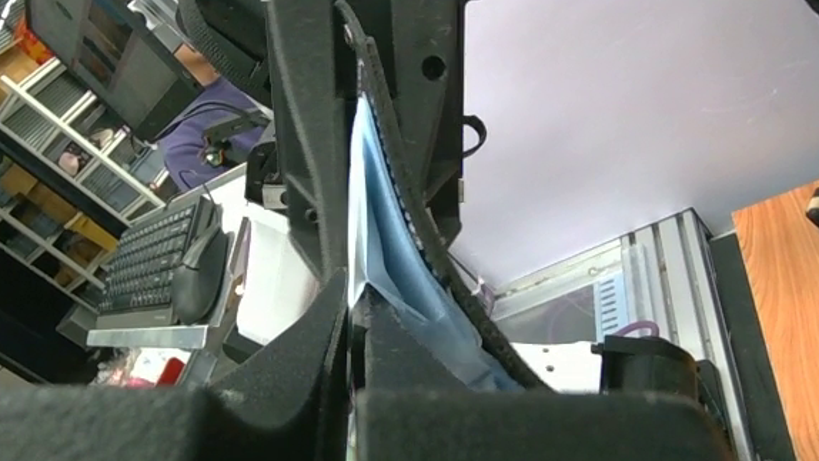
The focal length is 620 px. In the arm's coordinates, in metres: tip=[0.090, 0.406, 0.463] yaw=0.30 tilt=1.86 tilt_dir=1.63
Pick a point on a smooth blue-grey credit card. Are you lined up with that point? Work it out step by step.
Smooth blue-grey credit card: at (381, 239)
Going straight down, the gripper lands: below the picture
Error right in the picture ≈ 0.018 m
Error up in the picture ≈ -0.015 m, after correcting for the viewing angle (in raw pixels, the point is above the landing spot)
Picture right, in the arm's axes = (cos(yaw), sin(yaw)) = (cos(0.30), sin(0.30)) = (0.955, 0.296)
Picture up, in the arm's axes = (-sin(yaw), cos(yaw)) = (-0.296, 0.955)
Move = error right × picture right + error up × picture up = 0.018 × (0.955, 0.296) + (-0.015) × (-0.296, 0.955) = (0.022, -0.009) m
New position = tip + move = (0.090, 0.406) + (0.022, -0.009) = (0.112, 0.397) m
Length of the move = √(0.022² + (-0.009)²) = 0.024 m
Lined up (within 0.02 m)? 0.024 ≥ 0.02, so no
